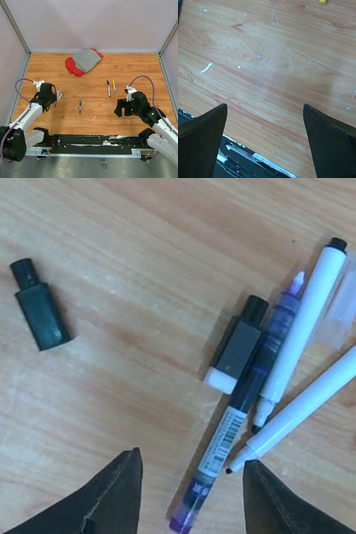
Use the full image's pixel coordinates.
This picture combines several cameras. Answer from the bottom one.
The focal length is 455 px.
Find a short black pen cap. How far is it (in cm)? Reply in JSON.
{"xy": [41, 318], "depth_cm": 16.7}
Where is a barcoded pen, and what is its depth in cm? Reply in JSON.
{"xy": [223, 438], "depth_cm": 18.7}
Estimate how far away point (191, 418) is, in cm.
19.3
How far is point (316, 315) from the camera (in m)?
0.186
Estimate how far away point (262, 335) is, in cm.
18.3
